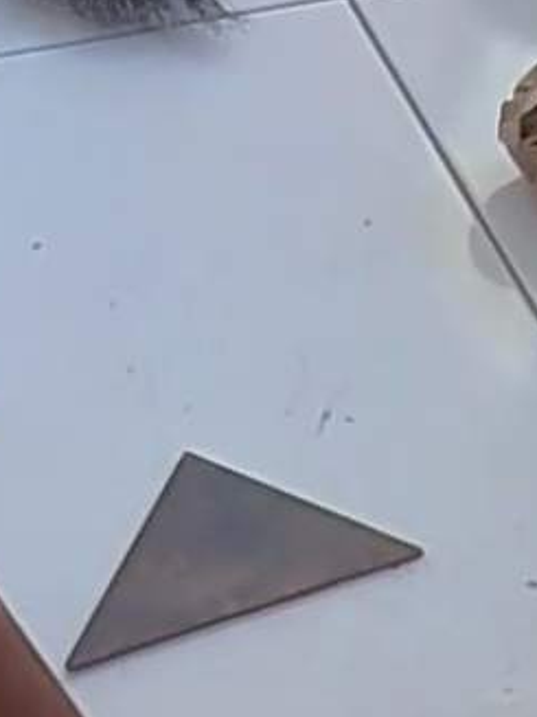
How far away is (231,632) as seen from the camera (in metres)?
0.578

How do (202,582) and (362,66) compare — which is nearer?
(202,582)

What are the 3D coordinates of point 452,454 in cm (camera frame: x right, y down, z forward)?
(8.6, 4.5, 64.0)

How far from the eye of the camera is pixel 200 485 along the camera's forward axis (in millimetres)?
620

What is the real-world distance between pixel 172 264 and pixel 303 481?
0.525ft

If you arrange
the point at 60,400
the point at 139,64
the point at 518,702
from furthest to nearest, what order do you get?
the point at 139,64 → the point at 60,400 → the point at 518,702

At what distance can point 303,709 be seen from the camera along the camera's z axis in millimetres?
561

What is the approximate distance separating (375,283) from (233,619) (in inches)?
8.41

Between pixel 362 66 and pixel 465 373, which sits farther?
pixel 362 66

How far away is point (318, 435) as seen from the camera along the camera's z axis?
2.114 feet

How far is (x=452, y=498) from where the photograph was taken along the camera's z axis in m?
0.623

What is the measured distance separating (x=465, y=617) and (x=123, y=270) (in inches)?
10.23

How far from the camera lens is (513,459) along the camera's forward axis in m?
0.644

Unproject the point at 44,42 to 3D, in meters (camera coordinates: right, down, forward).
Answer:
(-0.143, -0.202, 0.819)

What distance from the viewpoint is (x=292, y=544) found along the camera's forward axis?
1.985ft

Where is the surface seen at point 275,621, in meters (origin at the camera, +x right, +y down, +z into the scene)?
(0.002, 0.112, 0.583)

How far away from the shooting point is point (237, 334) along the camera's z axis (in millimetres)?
681

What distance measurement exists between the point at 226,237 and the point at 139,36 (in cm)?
17.5

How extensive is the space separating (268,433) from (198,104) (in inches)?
9.88

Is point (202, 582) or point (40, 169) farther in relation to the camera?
point (40, 169)

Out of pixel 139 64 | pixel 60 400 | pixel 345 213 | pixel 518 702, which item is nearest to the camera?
pixel 518 702

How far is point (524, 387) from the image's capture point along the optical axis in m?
0.671

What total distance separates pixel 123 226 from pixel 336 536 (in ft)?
0.762
